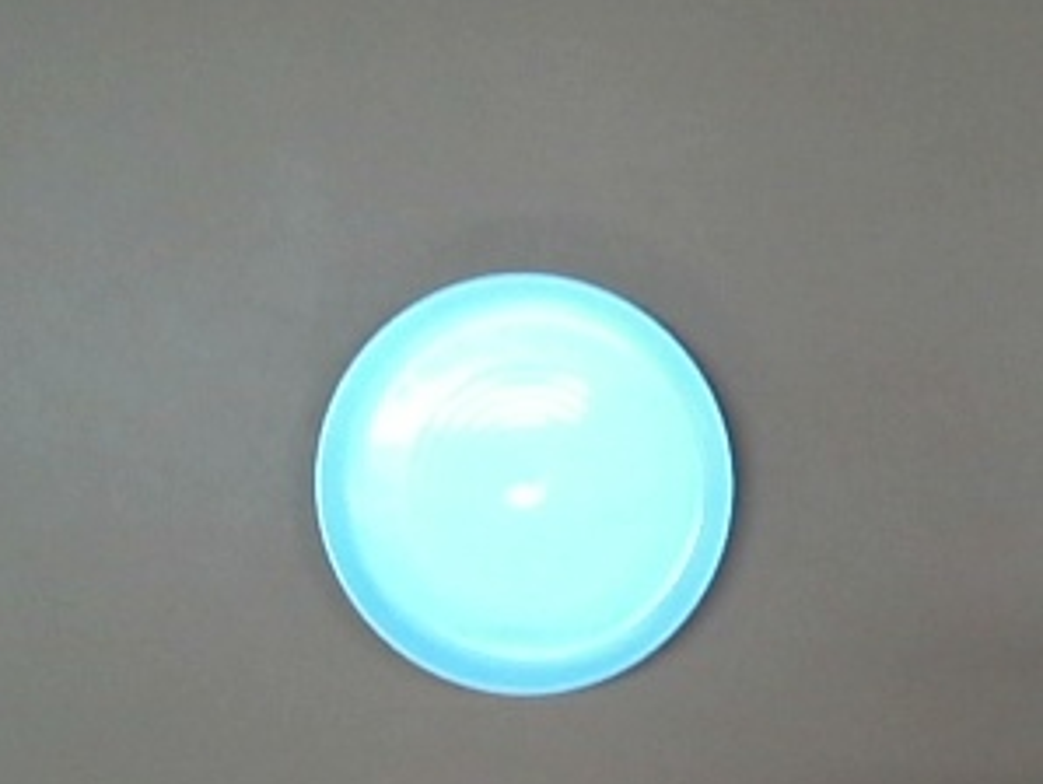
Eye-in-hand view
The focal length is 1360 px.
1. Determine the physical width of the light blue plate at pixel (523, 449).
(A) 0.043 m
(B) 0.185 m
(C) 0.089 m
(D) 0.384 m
(B)
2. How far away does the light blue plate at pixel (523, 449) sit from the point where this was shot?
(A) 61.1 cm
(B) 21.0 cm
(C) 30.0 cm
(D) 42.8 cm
(A)
